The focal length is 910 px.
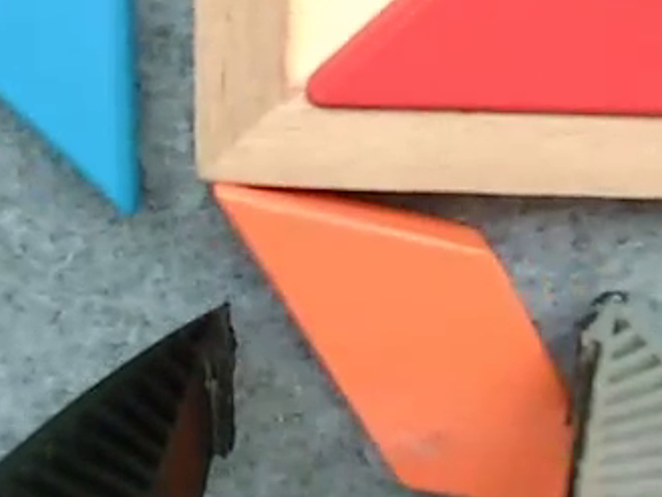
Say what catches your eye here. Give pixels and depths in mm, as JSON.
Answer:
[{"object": "orange parallelogram", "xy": [417, 335], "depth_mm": 115}, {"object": "blue triangle", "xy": [13, 19], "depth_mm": 95}]

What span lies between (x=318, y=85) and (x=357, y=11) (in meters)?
0.01

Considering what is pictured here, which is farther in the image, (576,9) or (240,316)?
(240,316)

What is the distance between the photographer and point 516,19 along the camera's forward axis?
97 millimetres

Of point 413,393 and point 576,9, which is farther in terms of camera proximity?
point 413,393

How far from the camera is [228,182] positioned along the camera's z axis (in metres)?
0.10

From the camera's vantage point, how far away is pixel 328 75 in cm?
9.9

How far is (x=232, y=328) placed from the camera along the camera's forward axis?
0.12 meters

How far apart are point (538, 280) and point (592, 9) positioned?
3.8 cm

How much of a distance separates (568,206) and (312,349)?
0.04 m

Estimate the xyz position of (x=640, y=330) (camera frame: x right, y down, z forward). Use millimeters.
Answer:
(37, 10, 113)

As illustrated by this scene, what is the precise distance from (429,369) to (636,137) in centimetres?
3.8

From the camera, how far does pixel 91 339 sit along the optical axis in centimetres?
12.3

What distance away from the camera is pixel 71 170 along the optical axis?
112mm

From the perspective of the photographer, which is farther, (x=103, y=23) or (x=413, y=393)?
(x=413, y=393)

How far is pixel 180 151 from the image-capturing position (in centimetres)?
11.2

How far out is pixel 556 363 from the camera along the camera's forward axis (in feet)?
0.41

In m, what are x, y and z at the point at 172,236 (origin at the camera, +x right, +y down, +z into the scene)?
(-0.021, -0.002, 0.117)
